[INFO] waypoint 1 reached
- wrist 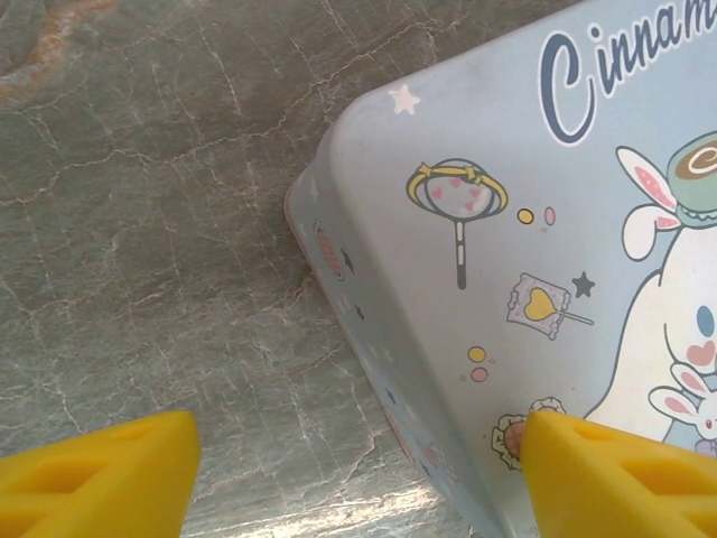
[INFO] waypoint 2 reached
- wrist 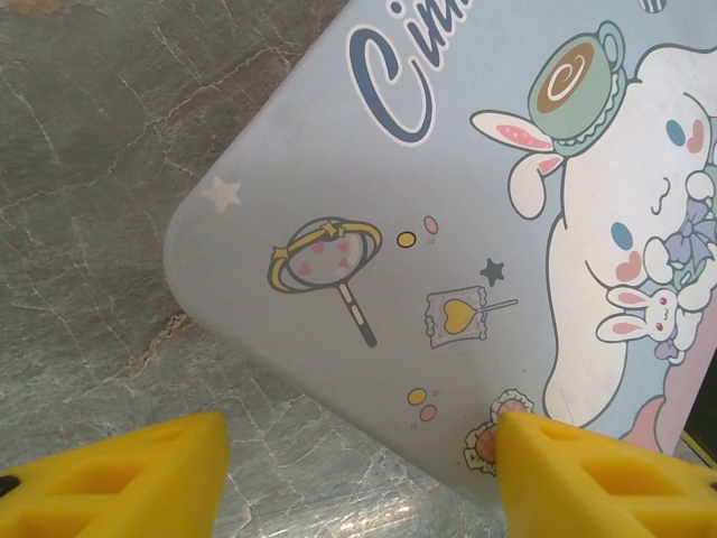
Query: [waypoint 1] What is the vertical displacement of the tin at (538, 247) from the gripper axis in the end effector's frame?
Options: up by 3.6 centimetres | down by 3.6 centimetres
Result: up by 3.6 centimetres
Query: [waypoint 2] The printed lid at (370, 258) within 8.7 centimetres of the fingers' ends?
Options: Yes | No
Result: Yes
